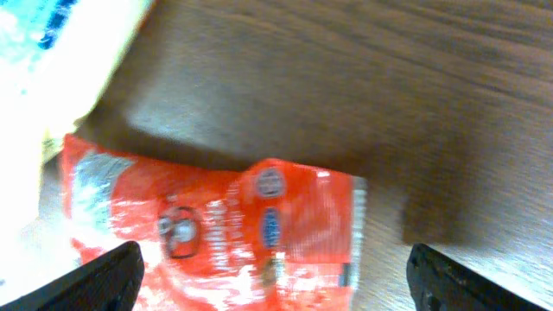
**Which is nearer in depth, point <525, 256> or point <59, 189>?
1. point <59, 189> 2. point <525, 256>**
2.

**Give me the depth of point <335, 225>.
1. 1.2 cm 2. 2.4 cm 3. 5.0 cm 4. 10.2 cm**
4.

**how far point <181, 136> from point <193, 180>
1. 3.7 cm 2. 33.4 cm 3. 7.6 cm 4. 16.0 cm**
1.

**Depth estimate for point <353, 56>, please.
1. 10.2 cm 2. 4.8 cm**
1.

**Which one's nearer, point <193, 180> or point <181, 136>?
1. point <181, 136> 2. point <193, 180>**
2.

